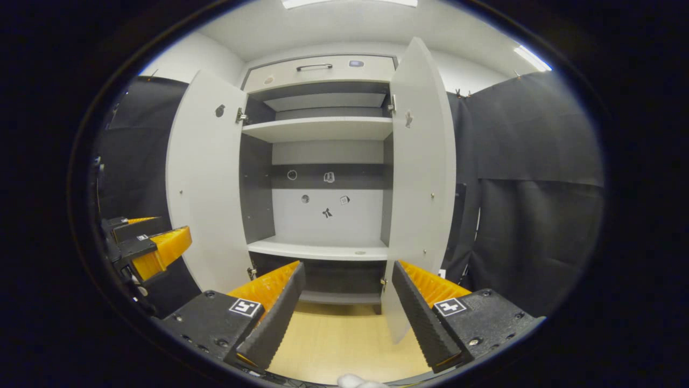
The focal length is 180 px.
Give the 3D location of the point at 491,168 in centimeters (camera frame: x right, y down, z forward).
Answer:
(94.1, -21.8, 80.7)

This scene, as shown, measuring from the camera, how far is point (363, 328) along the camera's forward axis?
503 mm

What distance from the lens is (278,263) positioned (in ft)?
2.033

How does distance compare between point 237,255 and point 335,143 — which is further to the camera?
point 335,143

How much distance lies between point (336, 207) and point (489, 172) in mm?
1005

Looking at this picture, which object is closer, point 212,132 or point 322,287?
point 212,132

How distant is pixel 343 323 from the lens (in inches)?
21.28

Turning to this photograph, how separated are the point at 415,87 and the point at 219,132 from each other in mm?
471

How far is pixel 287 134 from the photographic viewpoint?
1.739 ft

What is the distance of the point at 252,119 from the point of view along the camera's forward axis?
47.8 cm

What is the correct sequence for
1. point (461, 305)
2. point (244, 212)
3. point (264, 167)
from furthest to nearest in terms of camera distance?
point (264, 167) → point (244, 212) → point (461, 305)

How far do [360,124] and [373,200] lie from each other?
403 mm

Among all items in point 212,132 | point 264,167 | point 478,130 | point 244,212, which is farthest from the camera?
point 478,130

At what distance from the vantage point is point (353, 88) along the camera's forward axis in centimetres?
45.9

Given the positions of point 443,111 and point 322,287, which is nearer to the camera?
point 443,111

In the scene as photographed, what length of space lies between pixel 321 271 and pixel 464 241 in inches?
38.90

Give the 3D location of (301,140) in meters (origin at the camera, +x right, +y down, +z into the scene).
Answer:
(-0.177, -0.263, 0.642)

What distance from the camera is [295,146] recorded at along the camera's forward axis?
0.713 meters

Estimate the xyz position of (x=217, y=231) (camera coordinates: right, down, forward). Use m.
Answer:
(-0.343, 0.103, 0.365)

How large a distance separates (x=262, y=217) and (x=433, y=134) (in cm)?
66.1

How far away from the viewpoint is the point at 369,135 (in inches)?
22.49

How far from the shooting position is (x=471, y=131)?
893mm

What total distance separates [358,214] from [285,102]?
621mm
